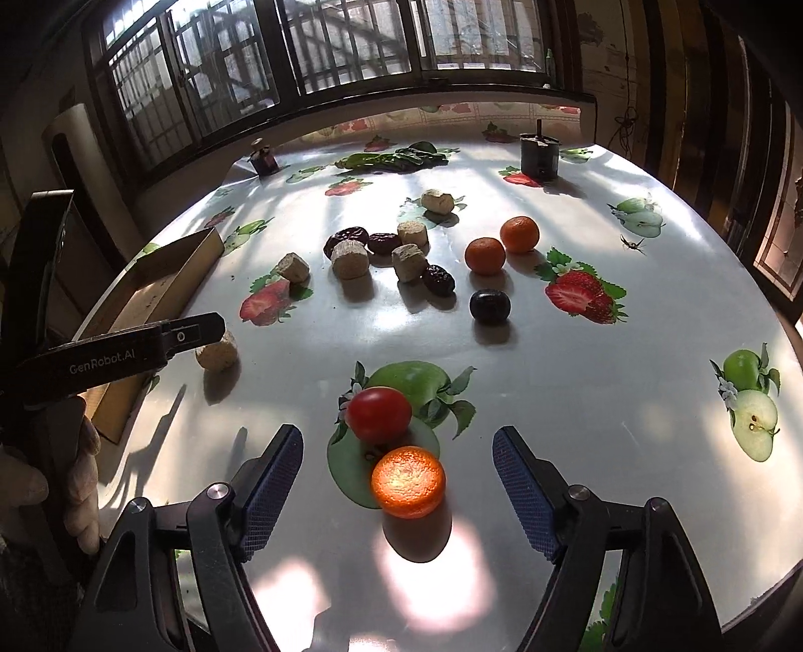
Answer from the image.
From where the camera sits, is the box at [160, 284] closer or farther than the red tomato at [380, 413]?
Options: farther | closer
farther
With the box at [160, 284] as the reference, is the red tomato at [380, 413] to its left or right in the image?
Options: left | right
right
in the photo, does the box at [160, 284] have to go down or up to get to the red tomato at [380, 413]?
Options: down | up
down
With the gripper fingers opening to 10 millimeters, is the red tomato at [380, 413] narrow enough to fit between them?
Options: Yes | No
No
